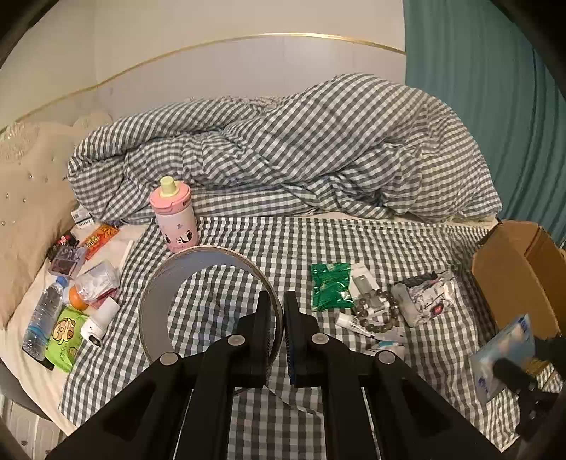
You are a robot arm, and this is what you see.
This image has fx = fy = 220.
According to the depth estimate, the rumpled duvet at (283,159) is 0.432 m from the camera.
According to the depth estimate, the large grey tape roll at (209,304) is 0.342 m from the camera.
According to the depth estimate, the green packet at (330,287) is 0.340 m from the camera.
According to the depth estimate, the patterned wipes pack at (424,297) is 0.280 m from the camera.
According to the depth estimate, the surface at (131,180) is 0.489 m from the camera.
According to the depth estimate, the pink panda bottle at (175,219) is 0.395 m from the camera.
